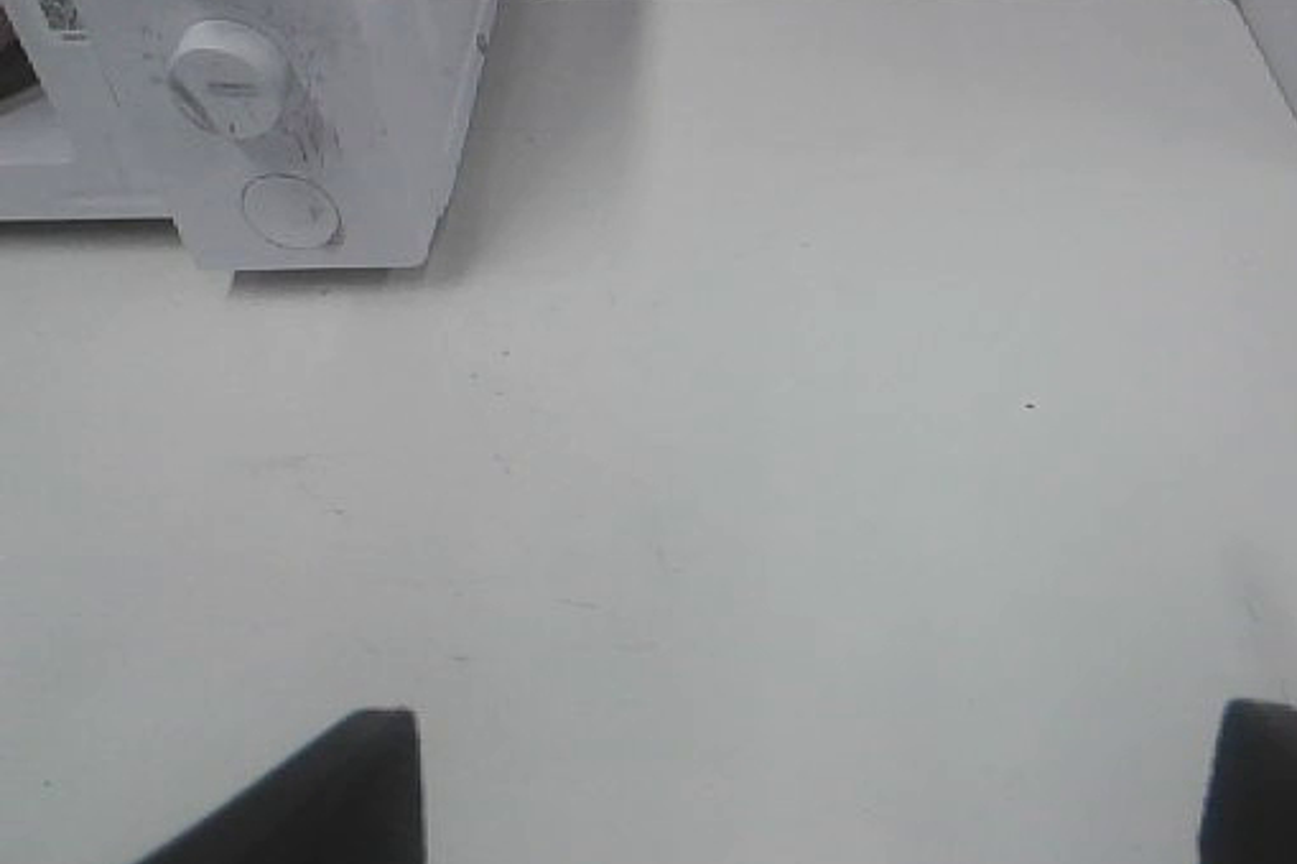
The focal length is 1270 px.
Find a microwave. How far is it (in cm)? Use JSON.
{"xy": [358, 57], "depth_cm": 44.7}
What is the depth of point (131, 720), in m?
0.403
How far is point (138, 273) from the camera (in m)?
0.543
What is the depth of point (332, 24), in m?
0.437
